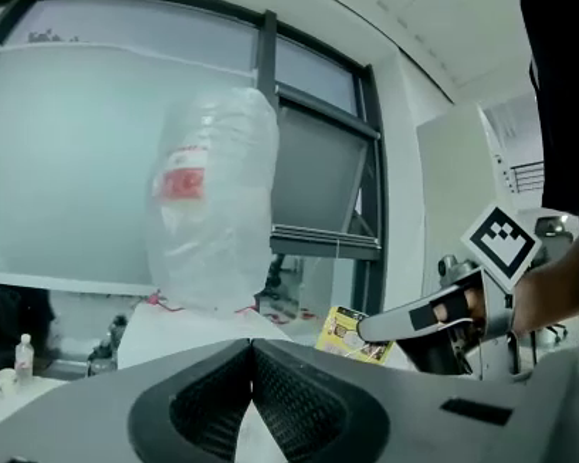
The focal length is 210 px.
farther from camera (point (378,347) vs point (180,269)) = point (180,269)
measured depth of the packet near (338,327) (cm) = 22.4
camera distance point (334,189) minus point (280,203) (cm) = 24.6
